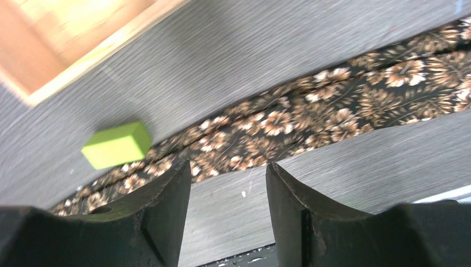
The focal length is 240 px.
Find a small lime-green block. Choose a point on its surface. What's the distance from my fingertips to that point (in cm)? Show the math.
Where the fingertips would meet: at (227, 165), depth ≈ 14.9 cm
Small lime-green block: at (118, 146), depth ≈ 20.2 cm
Ahead = object depth − fingertip depth = 20.2 − 14.9 = 5.3 cm
Right of the fingertips ≈ -9.3 cm
Down from the fingertips ≈ -1.0 cm
Straight-line distance = √(ahead² + right² + down²) = √(5.3² + (-9.3)² + (-1.0)²) = 10.8 cm
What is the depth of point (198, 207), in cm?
27.7
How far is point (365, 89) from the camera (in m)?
0.185
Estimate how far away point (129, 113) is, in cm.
21.2
